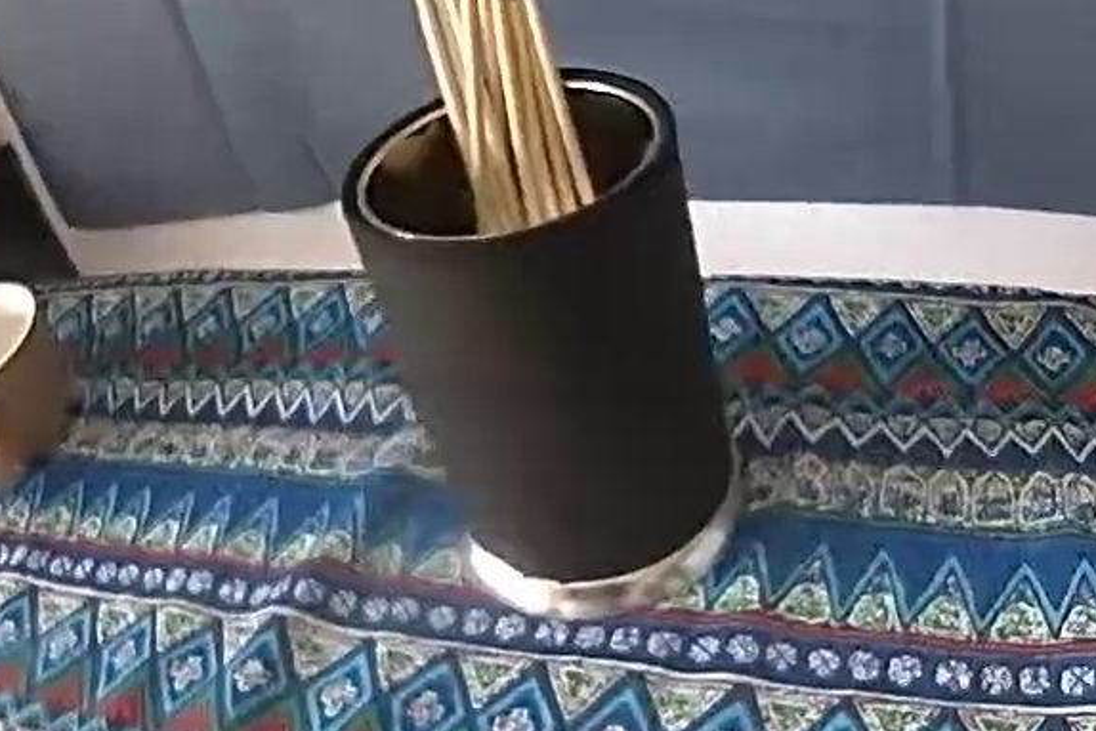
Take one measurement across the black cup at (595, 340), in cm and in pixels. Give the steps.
Physical size ≈ 10.0 cm
Endpoints: (405, 386), (706, 314)
Size in the image = √((706 - 405)² + (386 - 314)²) = 309 px
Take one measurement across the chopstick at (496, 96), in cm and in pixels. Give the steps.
Physical size ≈ 4.2 cm
Endpoints: (443, 112), (560, 78)
Size in the image = √((560 - 443)² + (112 - 78)²) = 122 px
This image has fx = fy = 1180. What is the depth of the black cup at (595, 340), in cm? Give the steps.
Depth = focal length × physical size / size in the image = 1180 × 10.0 / 309 = 38.2 cm
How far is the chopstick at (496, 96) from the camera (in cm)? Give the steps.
Depth = focal length × physical size / size in the image = 1180 × 4.2 / 122 = 40.6 cm
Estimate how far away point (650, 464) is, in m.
0.40
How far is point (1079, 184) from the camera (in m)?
0.51
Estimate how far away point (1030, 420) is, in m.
0.46
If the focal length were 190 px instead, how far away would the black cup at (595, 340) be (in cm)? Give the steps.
Depth = focal length × physical size / size in the image = 190 × 10.0 / 309 = 6.1 cm
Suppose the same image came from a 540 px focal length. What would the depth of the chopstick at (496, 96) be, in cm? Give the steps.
Depth = focal length × physical size / size in the image = 540 × 4.2 / 122 = 18.6 cm
